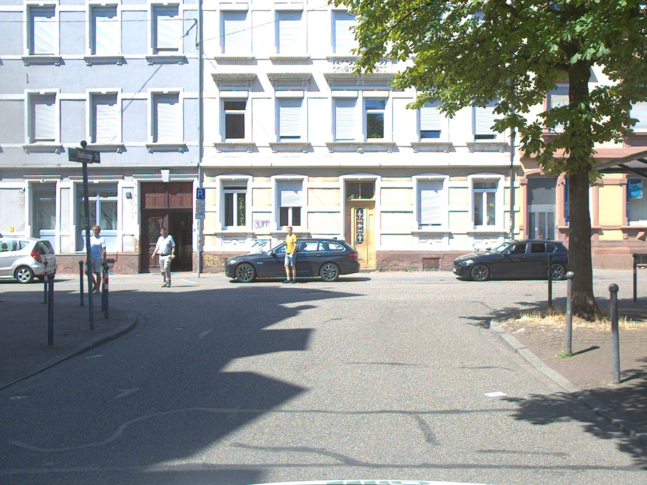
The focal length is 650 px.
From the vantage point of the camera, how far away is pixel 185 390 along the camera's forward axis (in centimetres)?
682

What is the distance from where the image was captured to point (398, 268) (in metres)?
27.6

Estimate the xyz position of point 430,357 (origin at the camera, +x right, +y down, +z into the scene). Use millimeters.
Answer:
(1394, 1430, 8500)

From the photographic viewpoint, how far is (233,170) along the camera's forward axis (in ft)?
91.6

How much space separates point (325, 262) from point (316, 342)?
13.6m

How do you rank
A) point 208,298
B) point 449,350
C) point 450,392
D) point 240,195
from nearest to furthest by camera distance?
point 450,392 → point 449,350 → point 208,298 → point 240,195

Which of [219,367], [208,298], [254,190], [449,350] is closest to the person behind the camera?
[219,367]

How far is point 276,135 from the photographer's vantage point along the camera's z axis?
27.9 meters

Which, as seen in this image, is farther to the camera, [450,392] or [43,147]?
[43,147]

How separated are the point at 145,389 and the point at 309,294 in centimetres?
1015

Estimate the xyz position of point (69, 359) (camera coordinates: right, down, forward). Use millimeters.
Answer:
(-3400, 1490, 8870)

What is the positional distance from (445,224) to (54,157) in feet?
55.4

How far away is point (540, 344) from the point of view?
346 inches

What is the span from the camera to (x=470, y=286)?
1918 centimetres

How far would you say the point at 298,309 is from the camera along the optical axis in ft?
45.4

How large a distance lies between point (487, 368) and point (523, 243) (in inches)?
679

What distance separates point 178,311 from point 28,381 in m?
6.70

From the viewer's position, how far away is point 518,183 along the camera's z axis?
90.2 ft

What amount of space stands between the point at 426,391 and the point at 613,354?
3060 millimetres

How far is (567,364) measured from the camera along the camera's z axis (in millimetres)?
7818

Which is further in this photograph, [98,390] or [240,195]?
[240,195]

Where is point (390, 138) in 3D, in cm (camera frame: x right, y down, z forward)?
(287, -420, 2769)

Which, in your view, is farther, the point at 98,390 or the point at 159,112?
the point at 159,112
